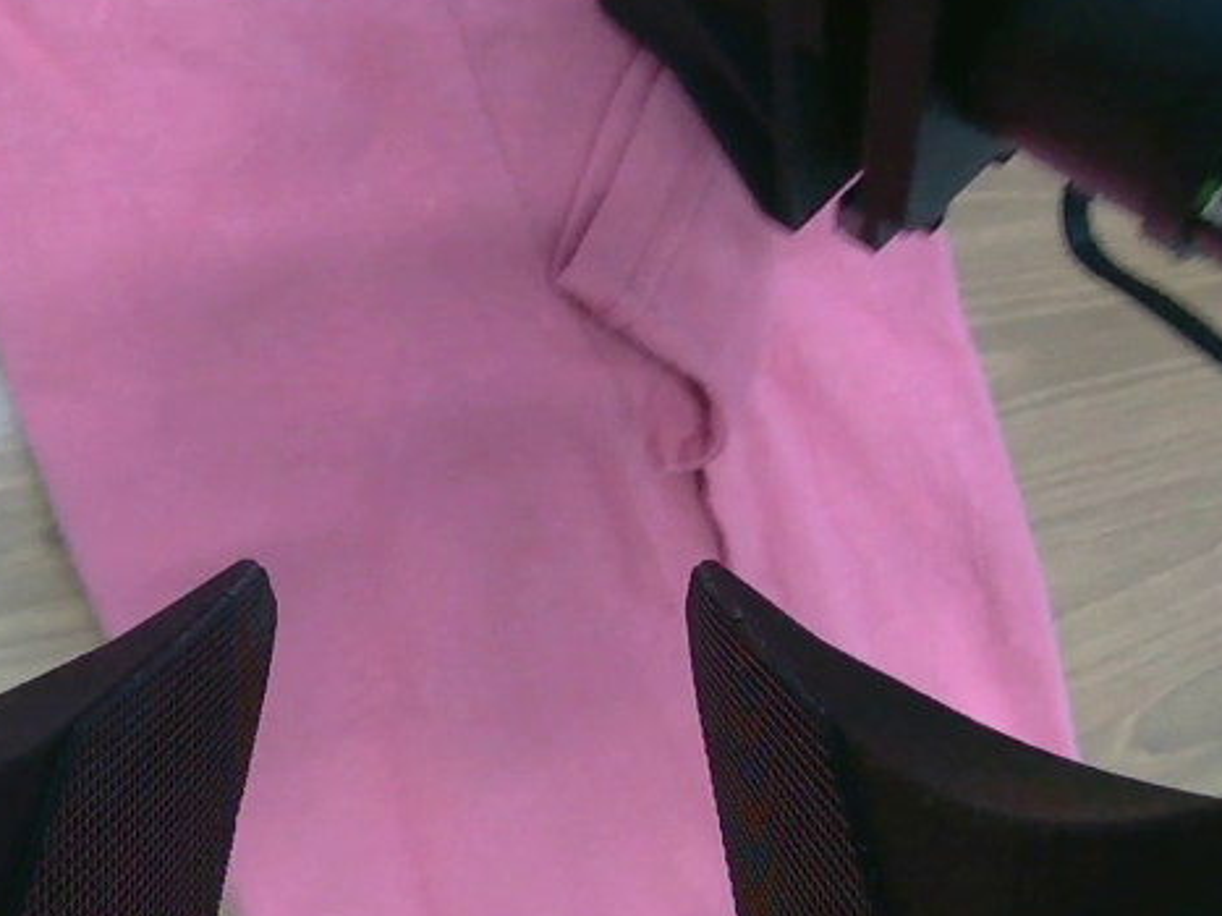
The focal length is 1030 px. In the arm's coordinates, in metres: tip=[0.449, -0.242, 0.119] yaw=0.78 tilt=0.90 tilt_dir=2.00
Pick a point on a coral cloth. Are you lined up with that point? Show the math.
Coral cloth: at (380, 283)
Where the gripper would land, going straight down: (328, 520)
Gap right in the picture ≈ 0.012 m
Gap up in the picture ≈ 0.054 m
Picture right, in the arm's axes = (cos(yaw), sin(yaw)) = (cos(0.78), sin(0.78)) = (0.711, 0.703)
Picture up, in the arm's axes = (-sin(yaw), cos(yaw)) = (-0.703, 0.711)
Move = gap right × picture right + gap up × picture up = 0.012 × (0.711, 0.703) + 0.054 × (-0.703, 0.711) = (-0.029, 0.047) m
New position = tip + move = (0.449, -0.242) + (-0.029, 0.047) = (0.420, -0.195) m
Distance to move = √((-0.029)² + 0.047²) = 0.055 m
Lined up (within 0.02 m)? 0.055 ≥ 0.02, so no
